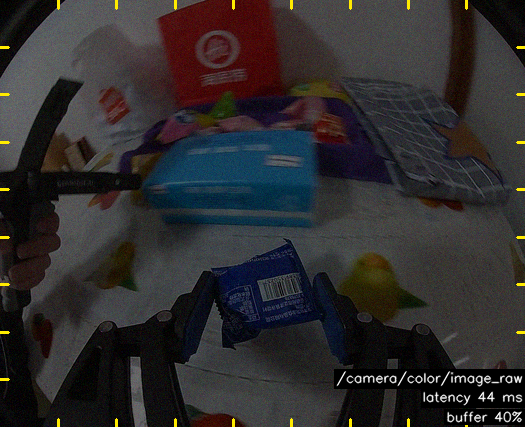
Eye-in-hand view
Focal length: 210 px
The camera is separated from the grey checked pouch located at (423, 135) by 251 mm.
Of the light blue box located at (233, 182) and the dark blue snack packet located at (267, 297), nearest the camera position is the dark blue snack packet.
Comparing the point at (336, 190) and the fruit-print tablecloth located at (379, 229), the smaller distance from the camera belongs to the fruit-print tablecloth located at (379, 229).
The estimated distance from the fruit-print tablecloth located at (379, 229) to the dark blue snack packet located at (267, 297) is 133 mm.
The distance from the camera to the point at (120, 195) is 266 mm.
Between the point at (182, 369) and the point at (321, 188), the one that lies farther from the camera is the point at (321, 188).
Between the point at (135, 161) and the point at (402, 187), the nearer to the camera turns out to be the point at (402, 187).
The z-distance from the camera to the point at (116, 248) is 194 mm.
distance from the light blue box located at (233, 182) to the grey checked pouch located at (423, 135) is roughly 321 mm
